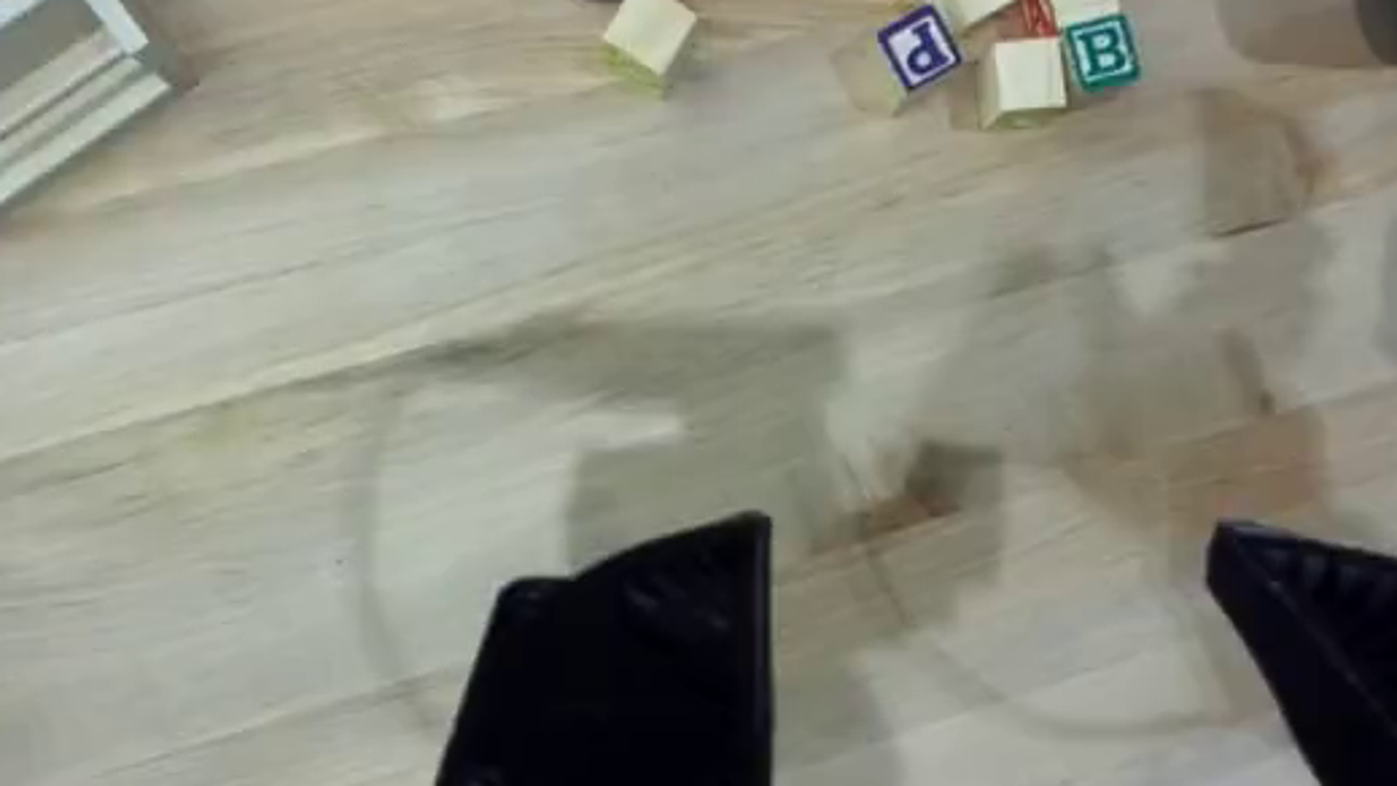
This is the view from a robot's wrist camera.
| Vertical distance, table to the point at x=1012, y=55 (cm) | 3.0 |
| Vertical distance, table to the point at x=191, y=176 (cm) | 0.0 |
